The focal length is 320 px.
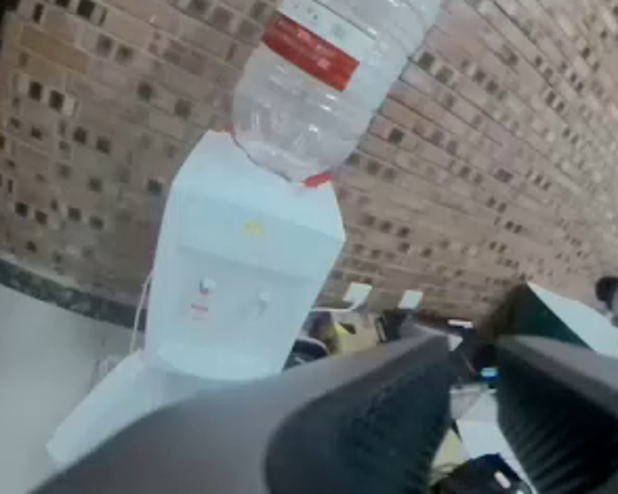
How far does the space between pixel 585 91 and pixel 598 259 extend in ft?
4.11

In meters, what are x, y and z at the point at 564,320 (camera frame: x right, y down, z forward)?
(0.976, 0.355, 1.004)

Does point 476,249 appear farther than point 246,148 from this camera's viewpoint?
Yes

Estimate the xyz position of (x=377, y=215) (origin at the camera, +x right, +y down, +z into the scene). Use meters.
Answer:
(0.222, -0.103, 1.065)

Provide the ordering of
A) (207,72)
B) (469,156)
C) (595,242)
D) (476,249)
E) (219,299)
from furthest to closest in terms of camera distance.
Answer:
(595,242), (476,249), (469,156), (207,72), (219,299)

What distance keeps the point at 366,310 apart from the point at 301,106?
0.98 m

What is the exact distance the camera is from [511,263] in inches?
52.00

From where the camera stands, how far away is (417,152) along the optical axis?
36.86 inches

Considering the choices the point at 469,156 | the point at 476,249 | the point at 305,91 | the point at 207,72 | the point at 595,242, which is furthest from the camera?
the point at 595,242

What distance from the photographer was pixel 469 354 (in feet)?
3.80

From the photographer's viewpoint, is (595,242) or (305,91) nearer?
(305,91)

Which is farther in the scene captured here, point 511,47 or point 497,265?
point 497,265

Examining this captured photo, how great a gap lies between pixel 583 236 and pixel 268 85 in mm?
1751

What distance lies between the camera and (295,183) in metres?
0.63

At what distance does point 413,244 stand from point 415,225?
0.09 meters

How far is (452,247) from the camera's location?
1.19 metres

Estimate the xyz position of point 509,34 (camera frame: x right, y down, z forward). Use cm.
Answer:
(55.7, -65.9, 69.7)

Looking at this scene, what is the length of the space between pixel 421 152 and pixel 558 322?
0.89 meters

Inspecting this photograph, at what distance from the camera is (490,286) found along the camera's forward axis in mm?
1390

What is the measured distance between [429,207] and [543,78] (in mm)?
634

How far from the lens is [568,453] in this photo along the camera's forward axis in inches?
2.61

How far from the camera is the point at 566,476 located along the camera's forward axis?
0.223ft

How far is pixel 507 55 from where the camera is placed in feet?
2.42
